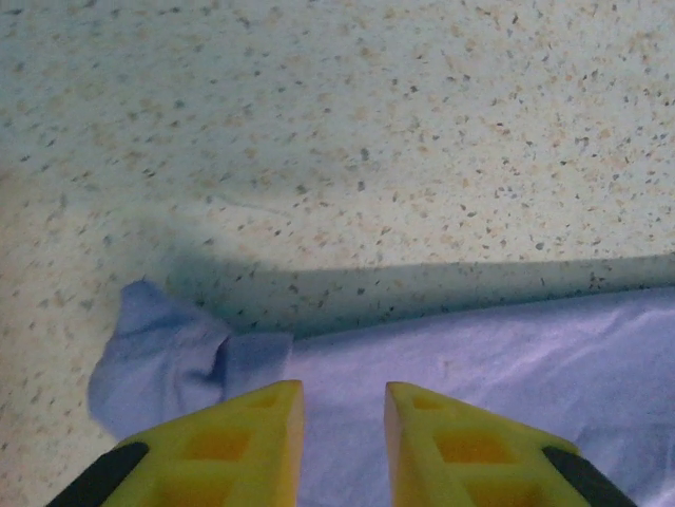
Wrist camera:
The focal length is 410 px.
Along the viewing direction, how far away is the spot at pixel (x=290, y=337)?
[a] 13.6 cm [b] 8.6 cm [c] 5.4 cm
a
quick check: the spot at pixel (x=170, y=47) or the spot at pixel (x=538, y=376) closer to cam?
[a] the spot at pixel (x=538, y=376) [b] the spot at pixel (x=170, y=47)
b
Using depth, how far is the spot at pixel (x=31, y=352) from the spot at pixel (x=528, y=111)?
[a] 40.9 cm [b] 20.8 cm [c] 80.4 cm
b
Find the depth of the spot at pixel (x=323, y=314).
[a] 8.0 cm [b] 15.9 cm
b
